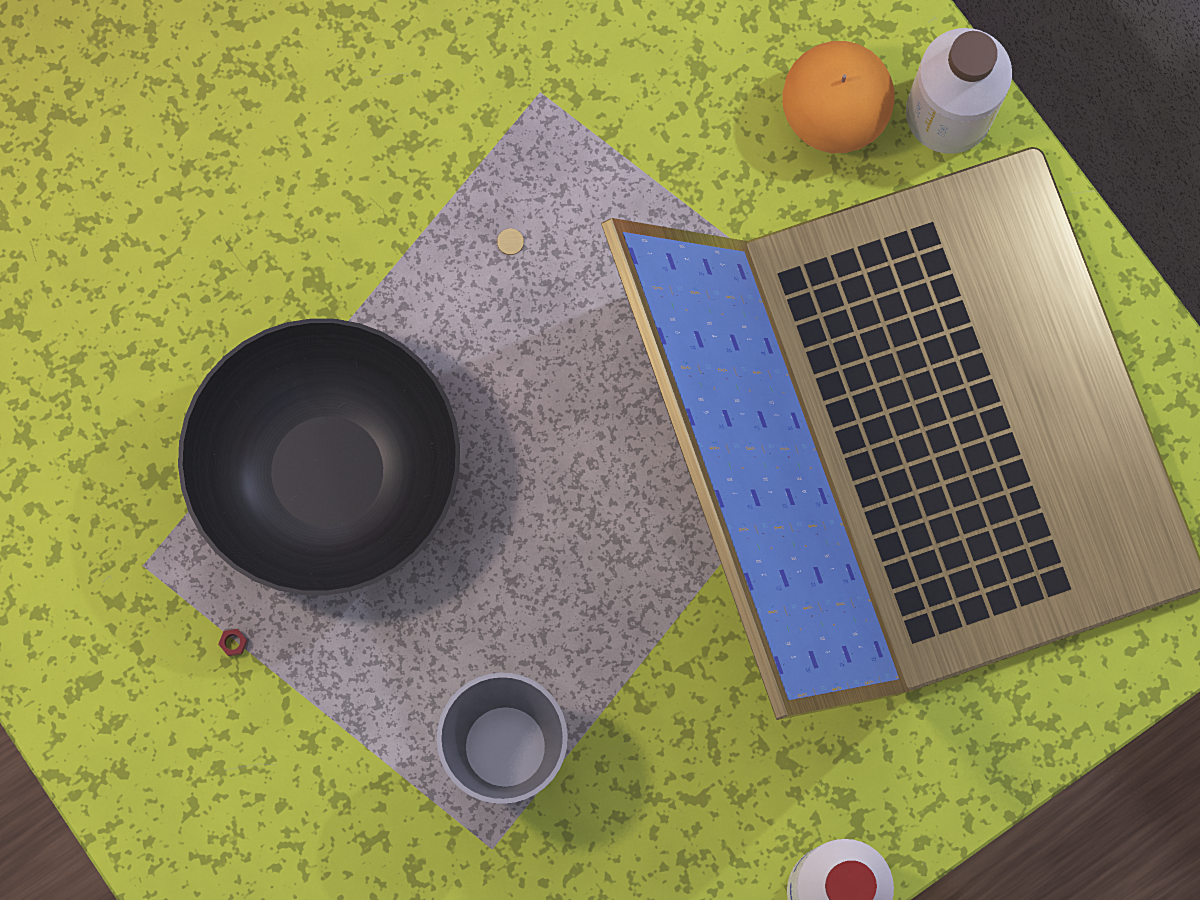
From where the picture was taken, the laptop at pixel x=908, y=433 is about 1.82 metres away.
Comparing the bowl at pixel x=319, y=456 and the spot at x=989, y=24, the more distant object is the spot at x=989, y=24.
The distance from the camera to the coin at pixel x=510, y=241 is 1.85 metres.
